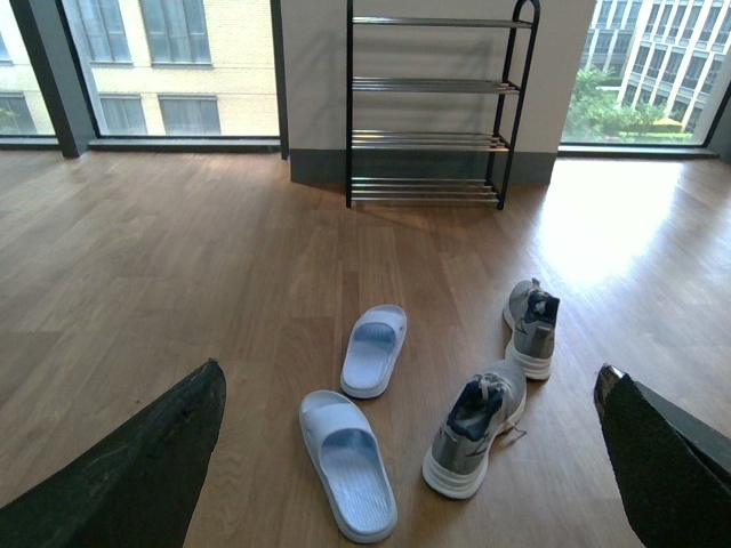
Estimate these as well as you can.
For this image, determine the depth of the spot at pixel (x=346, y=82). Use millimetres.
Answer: 1479 mm
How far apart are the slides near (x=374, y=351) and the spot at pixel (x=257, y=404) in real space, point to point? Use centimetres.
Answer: 21.8 cm
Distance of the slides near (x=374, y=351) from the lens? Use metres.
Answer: 0.813 m
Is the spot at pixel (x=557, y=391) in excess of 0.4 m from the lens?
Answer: yes
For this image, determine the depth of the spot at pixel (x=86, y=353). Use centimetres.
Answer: 84.2 cm
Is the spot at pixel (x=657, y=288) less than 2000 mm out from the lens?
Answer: yes
